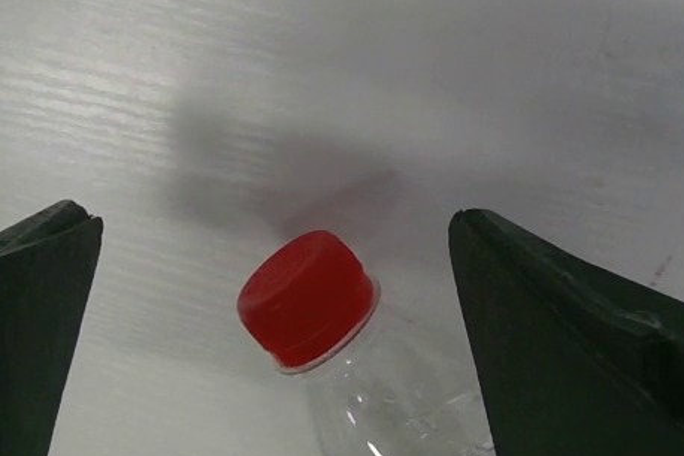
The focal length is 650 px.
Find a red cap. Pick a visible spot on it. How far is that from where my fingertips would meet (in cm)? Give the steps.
Where the fingertips would meet: pixel (271, 216), depth ≈ 14.9 cm
Red cap: pixel (306, 298), depth ≈ 15.0 cm
Ahead = object depth − fingertip depth = 15.0 − 14.9 = 0.1 cm
Right of the fingertips ≈ 0.8 cm
Down from the fingertips ≈ 1.9 cm
Total distance = √(ahead² + right² + down²) = √(0.1² + 0.8² + 1.9²) = 2.1 cm
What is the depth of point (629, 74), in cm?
17.0
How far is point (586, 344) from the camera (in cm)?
8.3
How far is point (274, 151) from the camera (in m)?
0.186
